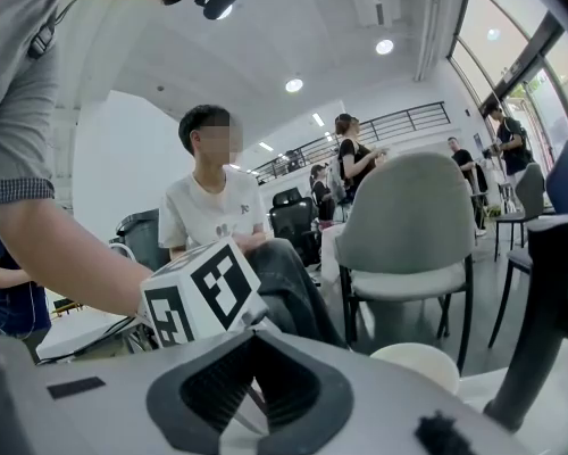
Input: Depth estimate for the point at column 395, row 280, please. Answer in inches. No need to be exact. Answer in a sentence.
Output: Relative to the camera, the point at column 395, row 280 sits at a depth of 21 in.
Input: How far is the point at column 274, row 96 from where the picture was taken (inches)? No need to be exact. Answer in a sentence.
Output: Seen from the camera, the point at column 274, row 96 lies at a depth of 192 in.
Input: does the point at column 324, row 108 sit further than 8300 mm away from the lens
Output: no
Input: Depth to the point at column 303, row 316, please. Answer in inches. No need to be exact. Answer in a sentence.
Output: From the lens, the point at column 303, row 316 is about 16 in away.
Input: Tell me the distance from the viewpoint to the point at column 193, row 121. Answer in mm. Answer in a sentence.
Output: The estimated depth of the point at column 193, row 121 from the camera is 508 mm.
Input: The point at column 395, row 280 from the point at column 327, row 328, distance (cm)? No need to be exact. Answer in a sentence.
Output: Going straight from the point at column 395, row 280 to the point at column 327, row 328 covers 29 cm.
